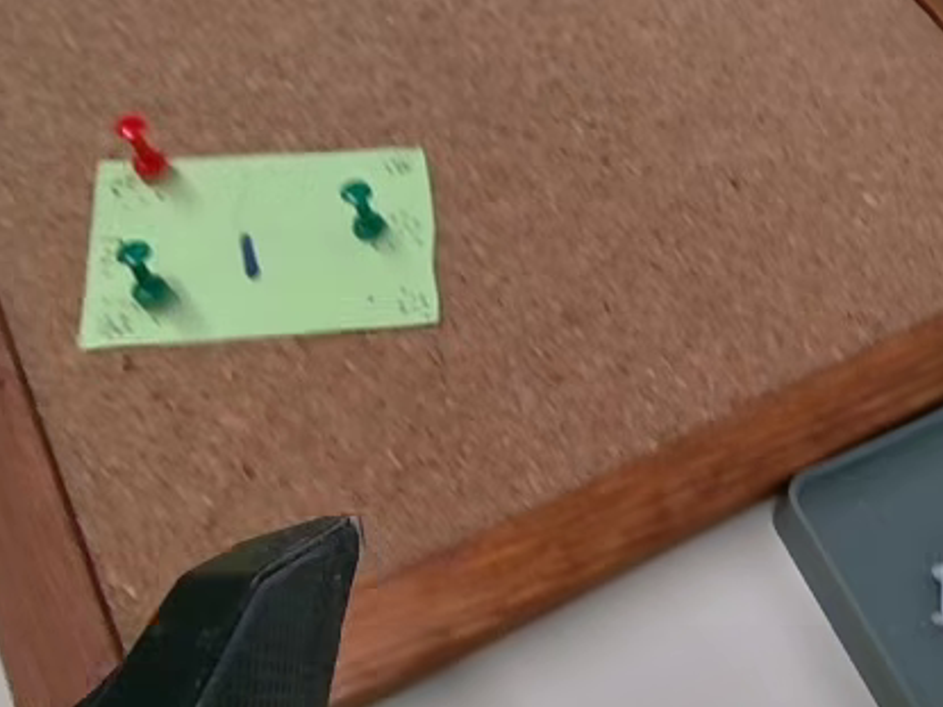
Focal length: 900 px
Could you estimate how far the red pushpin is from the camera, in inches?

about 7.7 inches

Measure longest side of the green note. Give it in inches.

about 3.0 inches

